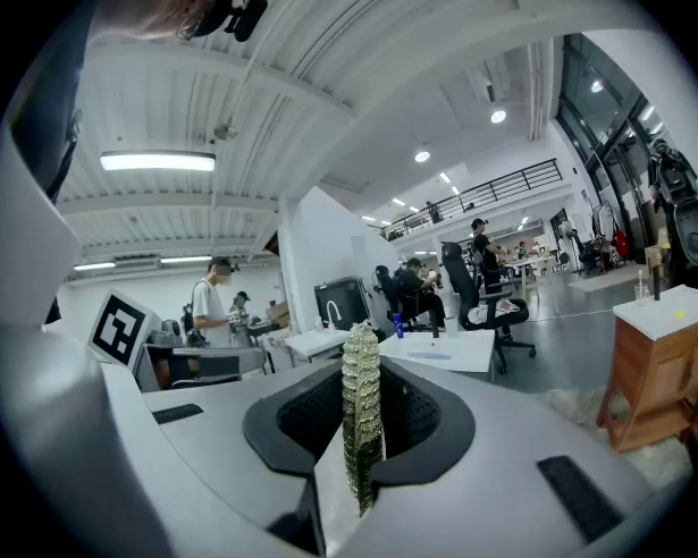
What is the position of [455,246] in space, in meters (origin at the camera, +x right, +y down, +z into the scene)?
(0.998, -0.304, 1.419)

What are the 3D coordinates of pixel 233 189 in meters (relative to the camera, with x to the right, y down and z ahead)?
(-1.699, -1.277, 2.081)

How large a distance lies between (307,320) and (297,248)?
0.992m

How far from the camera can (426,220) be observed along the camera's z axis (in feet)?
20.795

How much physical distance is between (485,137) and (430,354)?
704.4 centimetres

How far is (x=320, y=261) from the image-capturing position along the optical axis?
9.409ft

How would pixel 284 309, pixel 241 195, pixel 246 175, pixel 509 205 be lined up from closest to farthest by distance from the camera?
pixel 246 175, pixel 241 195, pixel 284 309, pixel 509 205

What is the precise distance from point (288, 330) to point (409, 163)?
6.576 meters

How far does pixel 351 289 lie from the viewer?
2169 mm

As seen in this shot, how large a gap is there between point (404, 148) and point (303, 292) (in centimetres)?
568.7

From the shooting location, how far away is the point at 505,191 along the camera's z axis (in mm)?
3856

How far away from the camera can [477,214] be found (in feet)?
15.606

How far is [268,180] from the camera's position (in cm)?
212.0

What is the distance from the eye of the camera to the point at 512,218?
13.420 feet

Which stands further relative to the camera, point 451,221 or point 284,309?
point 451,221

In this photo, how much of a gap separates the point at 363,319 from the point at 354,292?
381 millimetres

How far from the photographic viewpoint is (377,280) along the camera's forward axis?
2.452 meters

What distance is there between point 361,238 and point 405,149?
13.897 ft

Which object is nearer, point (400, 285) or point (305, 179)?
point (305, 179)

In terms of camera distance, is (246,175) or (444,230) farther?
(444,230)

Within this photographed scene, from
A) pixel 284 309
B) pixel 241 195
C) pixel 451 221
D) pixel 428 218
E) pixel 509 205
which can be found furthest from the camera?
pixel 428 218

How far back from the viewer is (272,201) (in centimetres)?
258.6

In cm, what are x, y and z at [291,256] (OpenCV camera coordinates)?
(-79.2, -30.0, 227.8)
